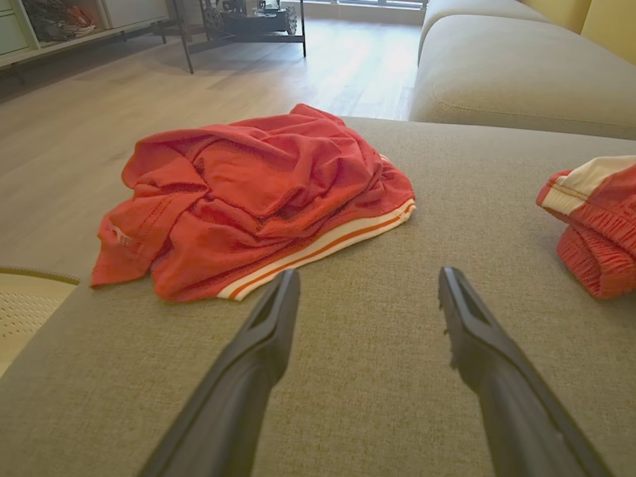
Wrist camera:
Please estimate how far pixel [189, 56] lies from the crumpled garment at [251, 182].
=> 1876 millimetres
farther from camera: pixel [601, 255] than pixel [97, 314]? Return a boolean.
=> false
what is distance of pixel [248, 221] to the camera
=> 247 millimetres
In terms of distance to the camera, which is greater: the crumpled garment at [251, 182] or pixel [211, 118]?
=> pixel [211, 118]
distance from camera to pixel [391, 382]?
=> 181 millimetres
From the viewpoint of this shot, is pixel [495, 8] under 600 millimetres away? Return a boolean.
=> false
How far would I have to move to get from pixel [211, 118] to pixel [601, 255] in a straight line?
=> 1369 millimetres
